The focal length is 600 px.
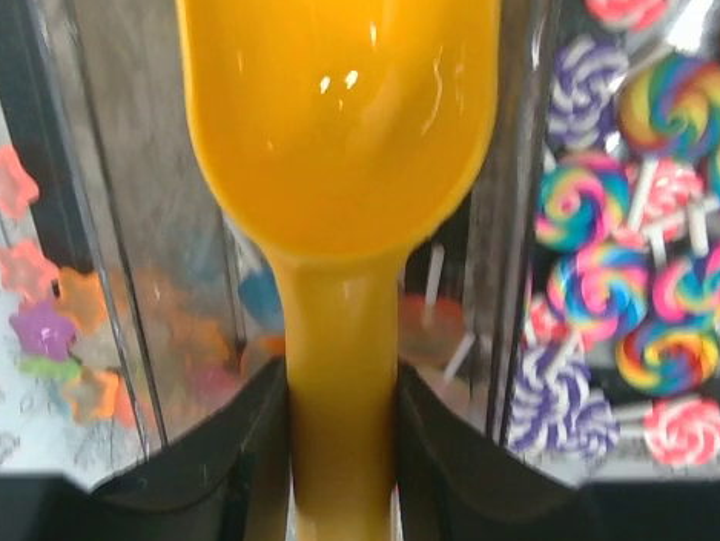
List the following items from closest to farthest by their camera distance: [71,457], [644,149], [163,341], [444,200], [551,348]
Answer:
[444,200] → [644,149] → [551,348] → [163,341] → [71,457]

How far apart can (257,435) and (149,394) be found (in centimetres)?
13.0

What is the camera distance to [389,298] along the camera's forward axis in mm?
119

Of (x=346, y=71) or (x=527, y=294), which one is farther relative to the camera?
(x=527, y=294)

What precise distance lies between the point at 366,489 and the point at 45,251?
13.6 centimetres

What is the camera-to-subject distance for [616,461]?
0.202 m

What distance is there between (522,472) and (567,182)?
97 mm

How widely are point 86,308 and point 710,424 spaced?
20.1cm

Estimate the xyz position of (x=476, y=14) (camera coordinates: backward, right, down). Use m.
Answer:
(-0.115, 0.022, -0.048)

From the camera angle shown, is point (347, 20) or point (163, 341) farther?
point (163, 341)

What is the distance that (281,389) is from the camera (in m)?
0.118

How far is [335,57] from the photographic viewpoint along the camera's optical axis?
0.426 ft

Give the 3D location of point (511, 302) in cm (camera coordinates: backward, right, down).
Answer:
(-17.1, 4.3, 0.9)

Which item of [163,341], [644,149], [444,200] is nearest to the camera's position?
[444,200]

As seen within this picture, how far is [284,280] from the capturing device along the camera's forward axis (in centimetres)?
11.8

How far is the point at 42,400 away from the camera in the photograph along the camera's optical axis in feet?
0.740

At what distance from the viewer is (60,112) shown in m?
0.174

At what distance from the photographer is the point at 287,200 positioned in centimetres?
12.4

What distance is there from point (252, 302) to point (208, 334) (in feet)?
0.070

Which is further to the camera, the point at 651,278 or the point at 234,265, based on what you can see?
the point at 234,265

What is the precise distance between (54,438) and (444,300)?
16.8cm

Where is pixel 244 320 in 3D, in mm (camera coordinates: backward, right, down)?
(-197, -38, 16)

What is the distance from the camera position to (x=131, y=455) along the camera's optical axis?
0.233m
